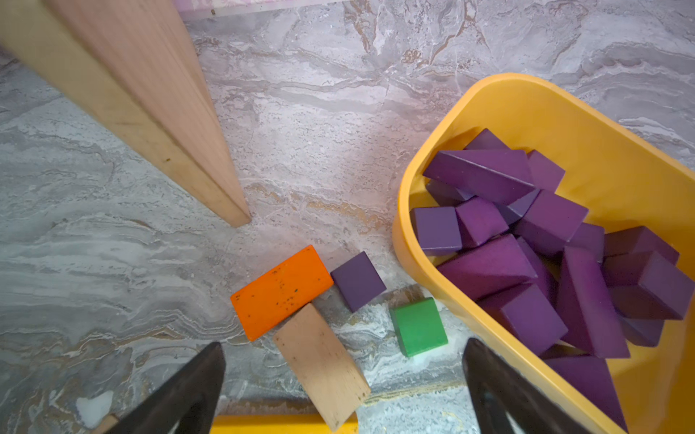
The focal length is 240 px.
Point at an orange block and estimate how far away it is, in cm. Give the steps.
Position in the image: (279, 290)
Endpoints: (267, 272), (293, 313)
Size in the image = sqrt((293 - 267)^2 + (313 - 272)^2) = 49 px
Physical size: about 2.9 cm
Distance from the camera = focal length * physical size / size in the image = 240 * 2.9 / 49 = 14.2 cm
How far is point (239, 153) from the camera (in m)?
0.21
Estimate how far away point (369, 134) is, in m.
0.23
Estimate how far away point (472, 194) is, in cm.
18.0
